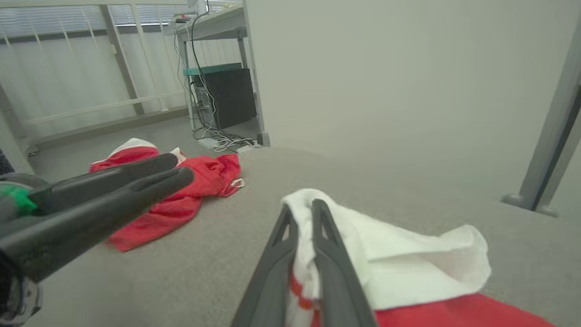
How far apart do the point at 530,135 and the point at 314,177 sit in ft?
1.582

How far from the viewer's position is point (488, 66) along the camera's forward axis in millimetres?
522

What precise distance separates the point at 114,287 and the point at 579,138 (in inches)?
30.68

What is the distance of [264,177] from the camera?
1.472 ft

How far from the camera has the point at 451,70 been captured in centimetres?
57.5

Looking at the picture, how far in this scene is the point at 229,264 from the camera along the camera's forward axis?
25.7 centimetres

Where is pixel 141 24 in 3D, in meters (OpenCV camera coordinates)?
(-1.325, -1.242, 2.334)

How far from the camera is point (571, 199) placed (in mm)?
459

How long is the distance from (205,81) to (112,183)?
1.923m

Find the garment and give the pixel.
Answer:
[405,254]

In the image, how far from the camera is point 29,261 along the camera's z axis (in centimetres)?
9.5

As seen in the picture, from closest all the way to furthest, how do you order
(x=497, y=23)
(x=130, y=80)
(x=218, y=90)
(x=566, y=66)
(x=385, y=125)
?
(x=566, y=66) < (x=497, y=23) < (x=385, y=125) < (x=218, y=90) < (x=130, y=80)

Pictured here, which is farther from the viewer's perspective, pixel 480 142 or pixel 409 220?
pixel 480 142

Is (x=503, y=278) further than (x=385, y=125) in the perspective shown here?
No

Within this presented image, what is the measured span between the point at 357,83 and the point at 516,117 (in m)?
0.402

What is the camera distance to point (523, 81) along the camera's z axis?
486 mm

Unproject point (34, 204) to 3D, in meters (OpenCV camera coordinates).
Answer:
(-0.140, 0.022, 0.135)

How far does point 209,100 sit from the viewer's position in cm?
198.2
